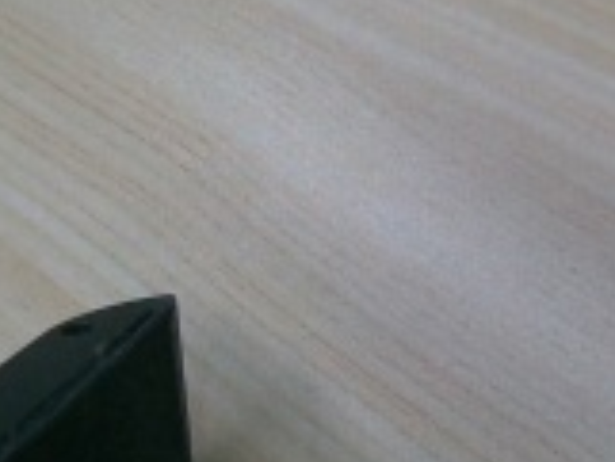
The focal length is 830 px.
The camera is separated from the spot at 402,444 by 3.9 inches.
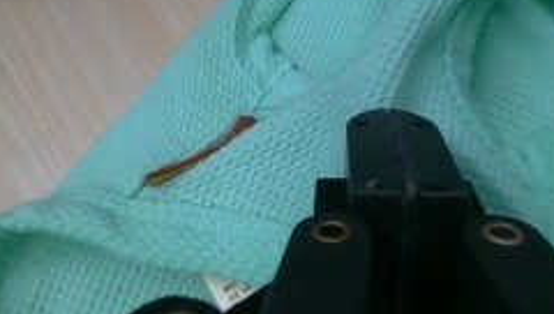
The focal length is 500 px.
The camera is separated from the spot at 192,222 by 4.0 inches.
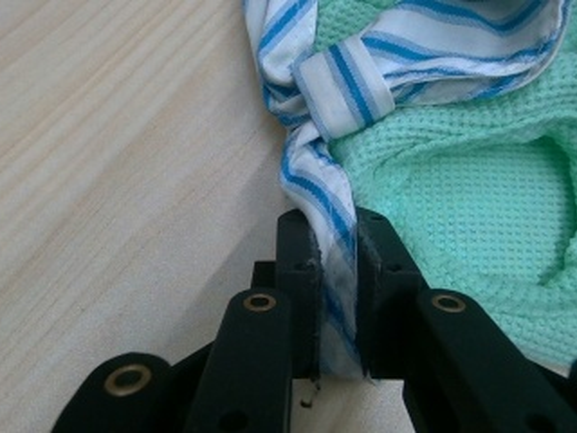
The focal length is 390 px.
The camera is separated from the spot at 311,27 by 3.9 inches.
